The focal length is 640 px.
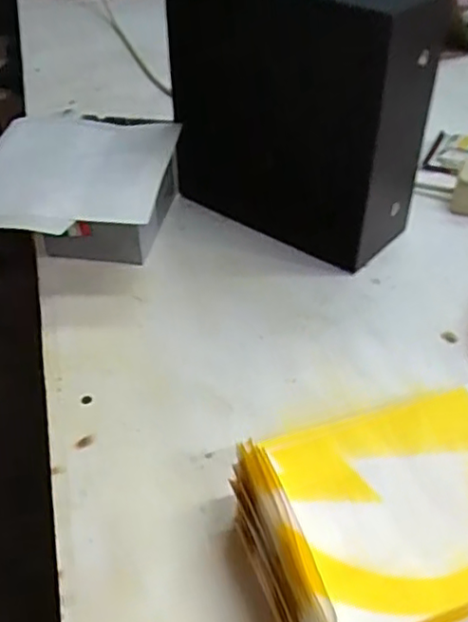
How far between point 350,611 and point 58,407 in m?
0.281

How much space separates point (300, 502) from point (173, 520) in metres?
0.107

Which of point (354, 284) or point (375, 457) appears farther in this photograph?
point (354, 284)

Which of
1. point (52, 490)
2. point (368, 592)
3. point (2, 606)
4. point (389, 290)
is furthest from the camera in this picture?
point (2, 606)

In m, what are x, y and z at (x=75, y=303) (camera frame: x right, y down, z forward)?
(-0.142, -0.006, 0.581)

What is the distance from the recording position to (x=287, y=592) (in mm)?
310

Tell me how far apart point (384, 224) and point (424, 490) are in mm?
319

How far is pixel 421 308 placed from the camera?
1.796 ft

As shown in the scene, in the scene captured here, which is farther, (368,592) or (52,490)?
(52,490)

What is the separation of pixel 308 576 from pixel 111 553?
0.148 m

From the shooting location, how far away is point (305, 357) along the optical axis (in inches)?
19.99

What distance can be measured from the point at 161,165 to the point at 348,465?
0.328 meters

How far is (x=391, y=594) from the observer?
0.961 ft

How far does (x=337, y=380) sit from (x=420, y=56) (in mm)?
259

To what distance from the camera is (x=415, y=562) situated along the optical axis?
0.999 feet

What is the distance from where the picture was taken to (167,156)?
1.915ft

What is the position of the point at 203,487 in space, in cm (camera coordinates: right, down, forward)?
(-2.0, 11.8, 42.3)

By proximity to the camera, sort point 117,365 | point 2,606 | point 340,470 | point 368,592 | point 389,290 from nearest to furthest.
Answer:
point 368,592, point 340,470, point 117,365, point 389,290, point 2,606

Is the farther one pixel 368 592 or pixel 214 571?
pixel 214 571

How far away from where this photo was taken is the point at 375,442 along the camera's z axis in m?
0.363

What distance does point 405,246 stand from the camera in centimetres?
62.0

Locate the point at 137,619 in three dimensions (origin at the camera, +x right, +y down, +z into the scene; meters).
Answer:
(-0.054, 0.173, 0.357)

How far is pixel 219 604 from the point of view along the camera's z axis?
1.187 ft
